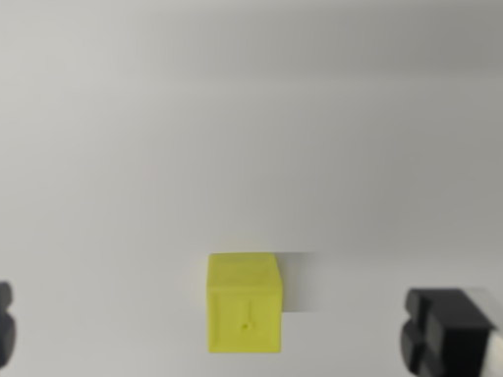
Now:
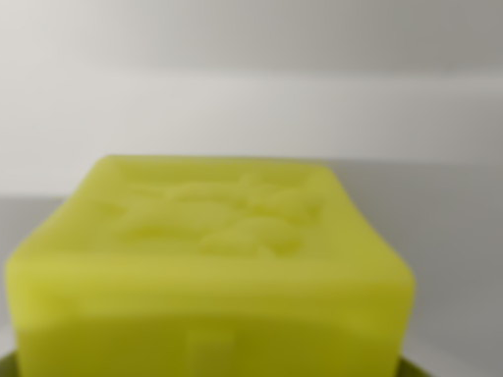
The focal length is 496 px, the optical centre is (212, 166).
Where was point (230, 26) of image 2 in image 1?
[246, 219]
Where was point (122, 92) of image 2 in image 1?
[218, 237]
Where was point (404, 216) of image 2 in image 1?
[298, 266]
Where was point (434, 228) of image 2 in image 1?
[307, 268]
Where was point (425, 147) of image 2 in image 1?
[301, 247]
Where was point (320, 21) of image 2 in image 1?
[269, 217]
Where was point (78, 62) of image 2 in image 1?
[206, 230]
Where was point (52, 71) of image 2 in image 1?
[199, 233]
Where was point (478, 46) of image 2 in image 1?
[311, 222]
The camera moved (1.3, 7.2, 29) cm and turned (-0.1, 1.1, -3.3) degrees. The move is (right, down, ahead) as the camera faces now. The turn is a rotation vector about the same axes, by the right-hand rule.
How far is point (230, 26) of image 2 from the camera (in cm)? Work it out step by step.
Same point in image 1: (246, 219)
Lens distortion: small
Corrected for the turn = (246, 219) rotated by (0.1, -1.1, 3.3) degrees = (233, 220)
Parallax in y = 220 - 26 = 194 px
Pixels from centre = 220 - 166 = 54 px
Depth = (focal length * move down - pixels from centre * move ahead) / parallax = (496 * 7.2 - 54 * 29) / 194 = (3571.2 - 1566) / 194 = 2005.2 / 194 = 10.3 cm
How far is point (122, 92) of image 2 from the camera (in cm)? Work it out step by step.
Same point in image 1: (218, 237)
Lens distortion: small
Corrected for the turn = (218, 237) rotated by (0.1, -1.1, 3.3) degrees = (204, 236)
Parallax in y = 236 - 92 = 144 px
Pixels from centre = 236 - 166 = 70 px
Depth = (focal length * move down - pixels from centre * move ahead) / parallax = (496 * 7.2 - 70 * 29) / 144 = (3571.2 - 2030) / 144 = 1541.2 / 144 = 10.7 cm
